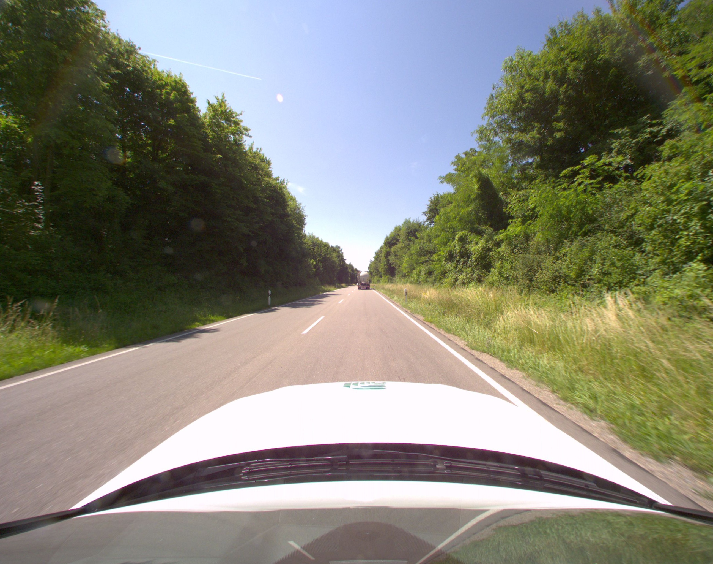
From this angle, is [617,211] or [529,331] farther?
[617,211]

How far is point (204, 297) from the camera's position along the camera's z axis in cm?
1737

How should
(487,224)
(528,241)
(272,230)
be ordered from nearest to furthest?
(528,241) → (487,224) → (272,230)

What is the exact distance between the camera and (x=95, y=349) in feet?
20.7

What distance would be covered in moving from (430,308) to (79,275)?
15.5m

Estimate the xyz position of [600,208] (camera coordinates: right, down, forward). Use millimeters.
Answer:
(9105, -2723, 10175)

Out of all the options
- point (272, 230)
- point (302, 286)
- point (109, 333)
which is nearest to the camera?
point (109, 333)

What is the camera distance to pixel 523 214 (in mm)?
14695

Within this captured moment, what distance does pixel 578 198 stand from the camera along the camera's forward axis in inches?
391

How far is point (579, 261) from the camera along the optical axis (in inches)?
367

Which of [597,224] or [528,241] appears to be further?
[528,241]

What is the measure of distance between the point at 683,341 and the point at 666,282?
4.09 meters

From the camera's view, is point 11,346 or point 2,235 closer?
point 11,346

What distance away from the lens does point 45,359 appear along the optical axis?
556cm

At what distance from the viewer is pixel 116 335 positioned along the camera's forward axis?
26.0 feet

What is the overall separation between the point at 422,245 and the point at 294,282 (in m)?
21.1

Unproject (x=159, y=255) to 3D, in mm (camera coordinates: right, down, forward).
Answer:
(-12831, -1563, 16914)

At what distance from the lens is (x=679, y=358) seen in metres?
3.30

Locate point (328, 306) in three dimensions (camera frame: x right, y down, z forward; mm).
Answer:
(-2147, 1659, 17078)

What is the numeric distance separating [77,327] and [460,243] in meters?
19.7

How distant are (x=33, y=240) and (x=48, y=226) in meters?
0.93

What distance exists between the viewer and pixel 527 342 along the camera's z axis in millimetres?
5751

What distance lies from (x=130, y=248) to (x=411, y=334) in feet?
50.0
